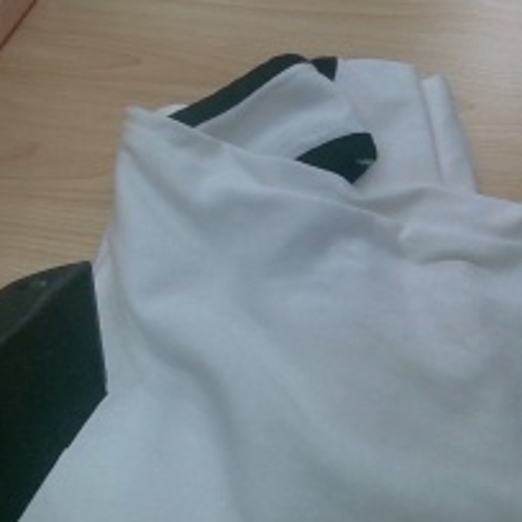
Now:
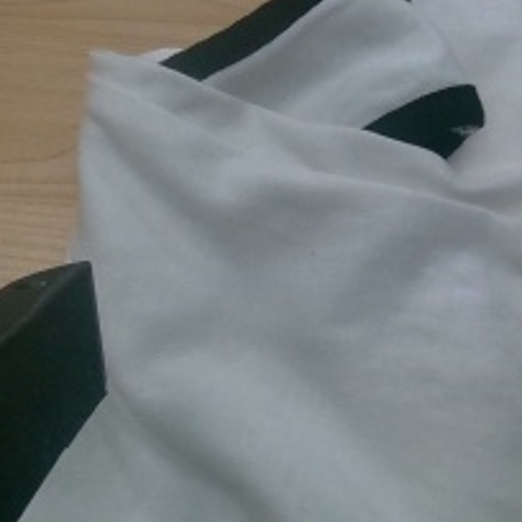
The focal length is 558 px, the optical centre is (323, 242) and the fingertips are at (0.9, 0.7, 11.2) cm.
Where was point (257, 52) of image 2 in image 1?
[230, 110]
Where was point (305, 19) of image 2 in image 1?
[261, 90]
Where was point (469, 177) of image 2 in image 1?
[366, 192]
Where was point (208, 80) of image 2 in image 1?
[198, 127]
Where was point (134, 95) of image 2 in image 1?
[151, 135]
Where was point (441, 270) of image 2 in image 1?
[339, 249]
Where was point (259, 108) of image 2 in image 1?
[230, 145]
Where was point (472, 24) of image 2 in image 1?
[376, 93]
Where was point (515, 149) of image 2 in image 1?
[402, 175]
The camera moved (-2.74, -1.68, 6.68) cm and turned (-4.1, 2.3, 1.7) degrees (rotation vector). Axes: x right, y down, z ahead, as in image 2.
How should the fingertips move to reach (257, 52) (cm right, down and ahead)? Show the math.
Match in image 1: (230, 110)
Lens distortion: small
Without the rotation = (230, 110) rotated by (4.1, -2.3, -1.7) degrees = (200, 69)
Disparity in x = 200 - 257 = -57 px
Pixels from centre = 200 - 323 = -123 px
Depth = (focal length * move right - pixels from centre * move ahead) / disparity = (558 * (-2.74) - (-123) * 6.68) / (-57) = (-1528.92 - (-821.64)) / (-57) = -707.28 / (-57) = 12.4 cm
Right of the camera = (x - centre x) * depth / focal length = (257 - 323) * 12.4 / 558 = -1.5 cm
Down from the camera = (y - centre y) * depth / focal length = (52 - 242) * 12.4 / 558 = -4.2 cm
Offset = (right, down, depth) - fingertips = (-1.5, -4.2, 12.4) - (0.9, 0.7, 11.2) = (-2.4, -4.9, 1.2) cm
Between the fingers? no
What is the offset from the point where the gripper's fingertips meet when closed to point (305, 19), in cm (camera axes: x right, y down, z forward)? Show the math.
Match in image 1: (261, 90)
Lens distortion: small
Without the rotation = (261, 90) rotated by (4.1, -2.3, -1.7) degrees = (231, 48)
Disparity in x = 231 - 305 = -74 px
Pixels from centre = 231 - 323 = -92 px
Depth = (focal length * move right - pixels from centre * move ahead) / disparity = (558 * (-2.74) - (-92) * 6.68) / (-74) = (-1528.92 - (-614.56)) / (-74) = -914.36 / (-74) = 12.4 cm
Right of the camera = (x - centre x) * depth / focal length = (305 - 323) * 12.4 / 558 = -0.4 cm
Down from the camera = (y - centre y) * depth / focal length = (19 - 242) * 12.4 / 558 = -5.0 cm
Offset = (right, down, depth) - fingertips = (-0.4, -5.0, 12.4) - (0.9, 0.7, 11.2) = (-1.3, -5.7, 1.2) cm
Between the fingers? no
